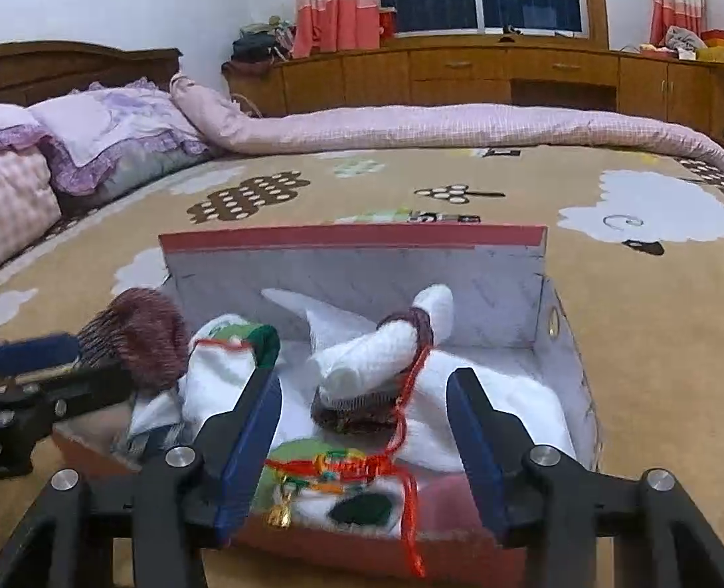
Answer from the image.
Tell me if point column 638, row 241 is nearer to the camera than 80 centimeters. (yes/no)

Yes.

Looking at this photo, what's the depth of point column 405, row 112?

Approximately 113.0 centimeters.

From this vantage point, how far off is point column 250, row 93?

Approximately 226.9 centimeters.

